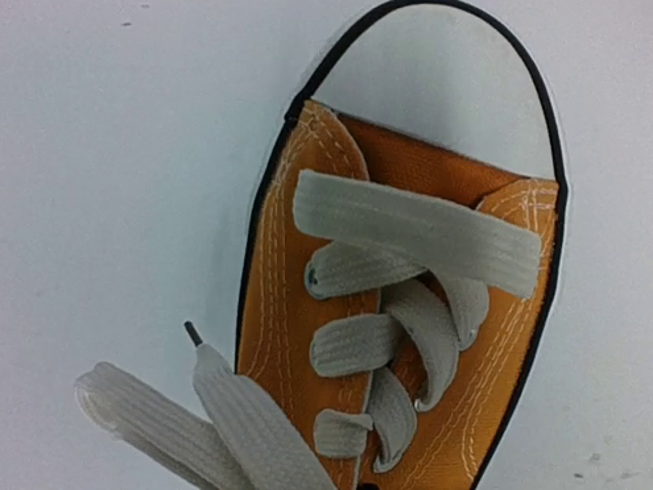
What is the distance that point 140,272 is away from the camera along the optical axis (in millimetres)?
241

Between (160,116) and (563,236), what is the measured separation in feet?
0.841

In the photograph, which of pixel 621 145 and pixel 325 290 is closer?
pixel 325 290

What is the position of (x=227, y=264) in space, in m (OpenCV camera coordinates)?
(-0.053, 0.010, 0.240)

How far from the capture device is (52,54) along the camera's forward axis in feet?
0.989

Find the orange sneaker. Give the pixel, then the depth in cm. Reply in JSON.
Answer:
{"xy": [326, 285], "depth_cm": 10.1}

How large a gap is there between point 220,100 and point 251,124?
2.9 centimetres

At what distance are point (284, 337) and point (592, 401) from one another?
0.638 feet

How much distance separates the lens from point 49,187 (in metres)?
0.263

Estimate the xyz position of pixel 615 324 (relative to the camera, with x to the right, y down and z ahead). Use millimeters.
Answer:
(163, 43, 219)

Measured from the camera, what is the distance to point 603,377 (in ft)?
0.689

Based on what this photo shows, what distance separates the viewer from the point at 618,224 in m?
0.236

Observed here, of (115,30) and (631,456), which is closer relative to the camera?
(631,456)

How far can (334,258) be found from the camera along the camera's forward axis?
0.101 metres

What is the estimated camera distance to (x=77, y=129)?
0.902 feet

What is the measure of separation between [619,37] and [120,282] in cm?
39.4

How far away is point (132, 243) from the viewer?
0.247 meters

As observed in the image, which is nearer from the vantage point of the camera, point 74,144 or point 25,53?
point 74,144

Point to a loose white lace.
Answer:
[253, 449]
